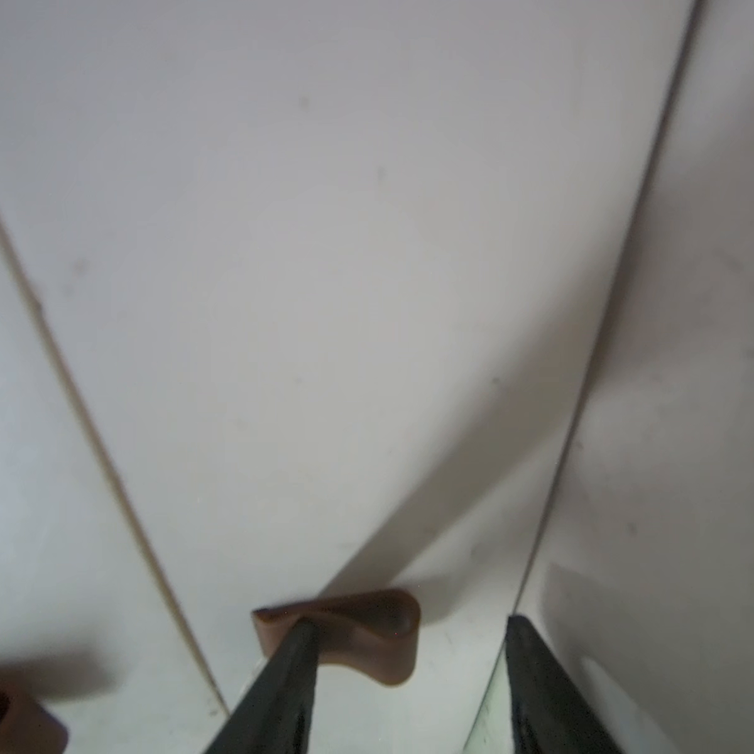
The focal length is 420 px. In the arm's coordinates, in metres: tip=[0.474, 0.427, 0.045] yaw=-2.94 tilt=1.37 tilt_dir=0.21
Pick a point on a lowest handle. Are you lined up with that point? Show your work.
Lowest handle: pixel (377, 634)
Where the gripper would land if lowered vertically: (410, 634)
Error right in the picture ≈ -0.001 m
Error up in the picture ≈ 0.001 m
Picture right, in the arm's axes = (cos(yaw), sin(yaw)) = (cos(-2.94), sin(-2.94)) = (-0.980, -0.200)
Picture up, in the arm's axes = (-sin(yaw), cos(yaw)) = (0.200, -0.980)
Move = error right * picture right + error up * picture up = -0.001 * (-0.980, -0.200) + 0.001 * (0.200, -0.980) = (0.001, -0.001) m
Target = tip + move = (0.474, 0.427) + (0.001, -0.001) = (0.475, 0.426) m
Length of the move = sqrt(0.001^2 + (-0.001)^2) = 0.001 m
Lined up (within 0.02 m)? 0.001 < 0.02, so yes
